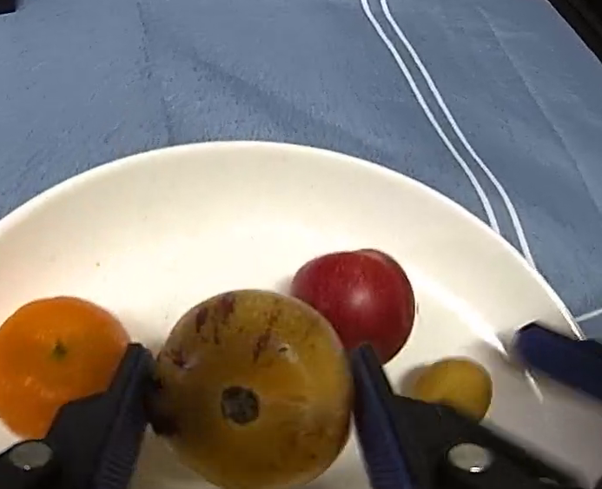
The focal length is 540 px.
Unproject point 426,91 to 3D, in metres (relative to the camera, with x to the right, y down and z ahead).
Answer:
(0.070, -0.082, 0.277)

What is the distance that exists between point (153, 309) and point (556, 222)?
20.4cm

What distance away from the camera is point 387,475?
0.08m

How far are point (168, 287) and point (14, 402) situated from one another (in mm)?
69

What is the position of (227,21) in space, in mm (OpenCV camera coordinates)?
(-37, -118, 263)

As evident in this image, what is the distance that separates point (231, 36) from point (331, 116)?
0.225 ft

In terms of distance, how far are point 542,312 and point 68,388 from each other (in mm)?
172

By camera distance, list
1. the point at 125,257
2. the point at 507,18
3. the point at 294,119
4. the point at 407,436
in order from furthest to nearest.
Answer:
the point at 507,18 > the point at 294,119 > the point at 125,257 > the point at 407,436

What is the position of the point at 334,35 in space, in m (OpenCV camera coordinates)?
(0.020, -0.115, 0.279)

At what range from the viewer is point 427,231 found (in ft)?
0.67

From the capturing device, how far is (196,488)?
15.1 centimetres

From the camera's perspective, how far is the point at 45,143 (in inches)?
7.88

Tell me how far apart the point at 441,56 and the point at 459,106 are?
0.130ft

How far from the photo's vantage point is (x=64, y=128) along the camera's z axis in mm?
207

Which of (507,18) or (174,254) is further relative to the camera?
(507,18)

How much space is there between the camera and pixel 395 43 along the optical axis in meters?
0.29

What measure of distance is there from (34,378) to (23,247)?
45 mm

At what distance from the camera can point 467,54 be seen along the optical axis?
1.005ft

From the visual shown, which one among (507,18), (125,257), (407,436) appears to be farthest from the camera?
(507,18)

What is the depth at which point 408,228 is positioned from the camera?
204 millimetres

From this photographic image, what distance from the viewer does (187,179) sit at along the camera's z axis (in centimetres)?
17.8

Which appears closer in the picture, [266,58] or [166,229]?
[166,229]

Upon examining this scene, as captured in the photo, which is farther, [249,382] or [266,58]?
[266,58]
